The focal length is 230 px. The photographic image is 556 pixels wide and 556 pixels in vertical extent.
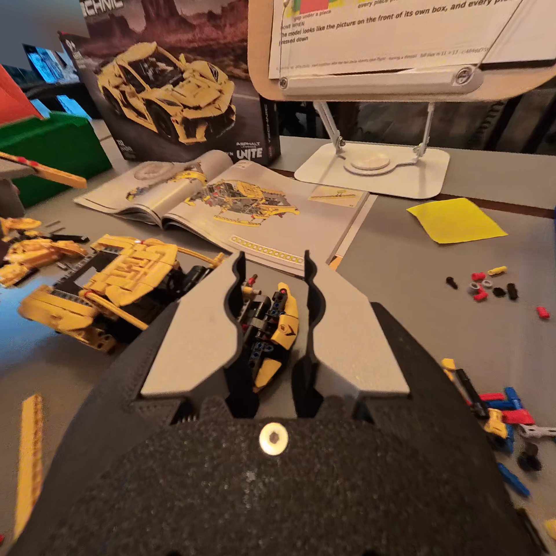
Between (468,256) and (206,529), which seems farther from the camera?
(468,256)

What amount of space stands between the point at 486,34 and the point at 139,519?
14.29 inches

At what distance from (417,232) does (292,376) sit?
8.86 inches

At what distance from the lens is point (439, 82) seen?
0.22m

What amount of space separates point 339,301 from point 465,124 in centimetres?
290.0

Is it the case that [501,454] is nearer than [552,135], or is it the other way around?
[501,454]

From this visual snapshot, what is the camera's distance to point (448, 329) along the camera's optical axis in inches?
7.80

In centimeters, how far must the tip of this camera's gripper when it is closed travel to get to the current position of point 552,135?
269.5

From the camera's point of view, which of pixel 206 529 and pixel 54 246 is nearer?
pixel 206 529

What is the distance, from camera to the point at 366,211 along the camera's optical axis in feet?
1.05

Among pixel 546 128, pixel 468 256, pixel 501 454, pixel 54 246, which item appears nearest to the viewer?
pixel 501 454

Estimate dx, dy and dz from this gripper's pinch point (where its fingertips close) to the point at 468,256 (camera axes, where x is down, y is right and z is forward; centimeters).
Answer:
(-0.7, 20.3, 9.4)

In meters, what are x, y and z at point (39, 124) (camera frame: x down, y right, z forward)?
(-0.372, -0.577, 0.564)

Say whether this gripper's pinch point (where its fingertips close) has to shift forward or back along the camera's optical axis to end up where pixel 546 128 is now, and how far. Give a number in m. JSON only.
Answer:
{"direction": "forward", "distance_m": 1.106}

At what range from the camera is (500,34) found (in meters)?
0.20

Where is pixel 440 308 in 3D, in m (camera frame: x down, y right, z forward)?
(0.028, 0.147, 0.212)

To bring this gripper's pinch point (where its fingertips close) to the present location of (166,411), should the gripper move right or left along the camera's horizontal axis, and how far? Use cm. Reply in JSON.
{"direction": "left", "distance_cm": 2.7}

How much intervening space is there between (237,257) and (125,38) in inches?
20.27

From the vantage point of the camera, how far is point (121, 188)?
1.516 feet

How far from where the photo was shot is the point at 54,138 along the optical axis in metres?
0.45

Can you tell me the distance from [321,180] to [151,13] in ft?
1.15

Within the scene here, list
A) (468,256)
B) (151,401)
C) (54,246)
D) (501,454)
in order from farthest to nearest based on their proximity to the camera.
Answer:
(54,246), (468,256), (501,454), (151,401)

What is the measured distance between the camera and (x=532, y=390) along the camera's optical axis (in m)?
0.16

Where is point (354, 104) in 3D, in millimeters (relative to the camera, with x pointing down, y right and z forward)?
(-1585, 701, 2127)

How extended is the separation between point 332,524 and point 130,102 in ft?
2.10

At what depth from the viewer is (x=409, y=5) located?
222 mm

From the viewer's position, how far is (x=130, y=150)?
541 millimetres
